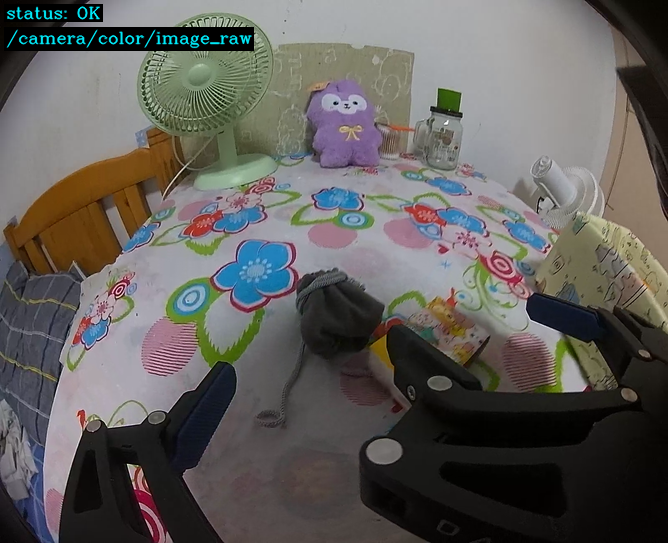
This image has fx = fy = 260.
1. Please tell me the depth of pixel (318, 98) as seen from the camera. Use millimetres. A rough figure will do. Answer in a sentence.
It's roughly 417mm from the lens.
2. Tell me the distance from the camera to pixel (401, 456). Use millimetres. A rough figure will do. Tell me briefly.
About 47mm.
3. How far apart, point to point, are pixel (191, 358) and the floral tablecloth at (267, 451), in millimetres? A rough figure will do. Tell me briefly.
roughly 91mm
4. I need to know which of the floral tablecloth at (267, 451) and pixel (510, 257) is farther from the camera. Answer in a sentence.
The farther one is pixel (510, 257).
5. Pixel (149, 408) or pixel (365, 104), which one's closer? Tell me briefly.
Looks like pixel (149, 408).
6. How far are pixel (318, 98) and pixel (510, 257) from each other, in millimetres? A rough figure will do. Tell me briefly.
Roughly 462mm in a straight line.
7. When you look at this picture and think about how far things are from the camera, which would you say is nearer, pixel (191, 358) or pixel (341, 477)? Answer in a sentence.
That's pixel (341, 477).
